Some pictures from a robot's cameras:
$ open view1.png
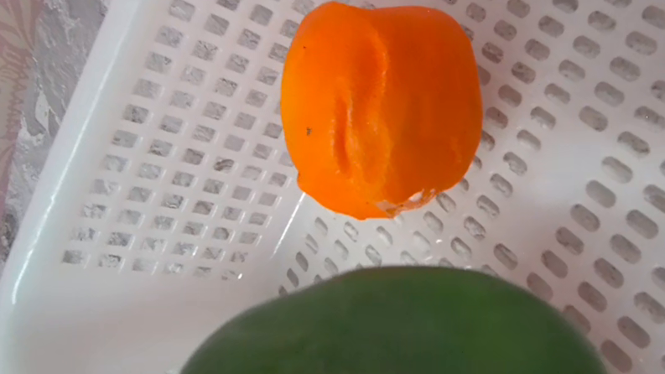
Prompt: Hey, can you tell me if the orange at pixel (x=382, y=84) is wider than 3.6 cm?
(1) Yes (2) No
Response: (1) Yes

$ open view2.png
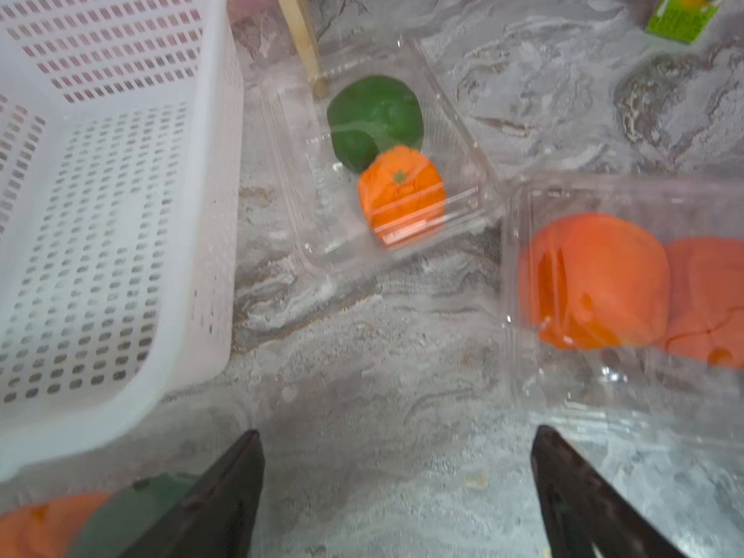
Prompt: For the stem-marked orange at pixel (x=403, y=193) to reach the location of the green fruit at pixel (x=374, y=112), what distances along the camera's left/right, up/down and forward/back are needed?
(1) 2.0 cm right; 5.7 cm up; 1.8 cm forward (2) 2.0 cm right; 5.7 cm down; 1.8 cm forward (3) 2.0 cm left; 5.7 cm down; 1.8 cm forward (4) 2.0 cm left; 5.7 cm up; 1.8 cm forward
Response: (4) 2.0 cm left; 5.7 cm up; 1.8 cm forward

